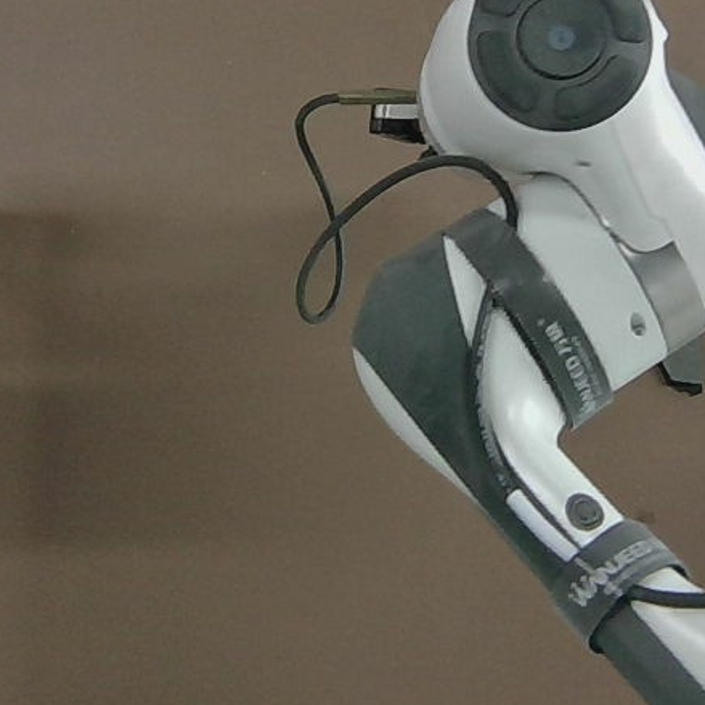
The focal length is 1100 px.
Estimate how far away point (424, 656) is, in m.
0.83
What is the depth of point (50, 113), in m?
0.89
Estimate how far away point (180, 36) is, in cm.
89.5
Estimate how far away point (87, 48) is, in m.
0.89
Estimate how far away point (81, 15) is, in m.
0.90
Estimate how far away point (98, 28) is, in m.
0.90
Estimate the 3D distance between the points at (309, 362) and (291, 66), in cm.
23.8
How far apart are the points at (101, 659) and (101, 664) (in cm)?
0.4
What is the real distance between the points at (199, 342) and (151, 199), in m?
0.12
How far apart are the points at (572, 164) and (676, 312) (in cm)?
7.9
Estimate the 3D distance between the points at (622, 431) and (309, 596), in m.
0.27
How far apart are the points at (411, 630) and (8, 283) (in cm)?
41.2
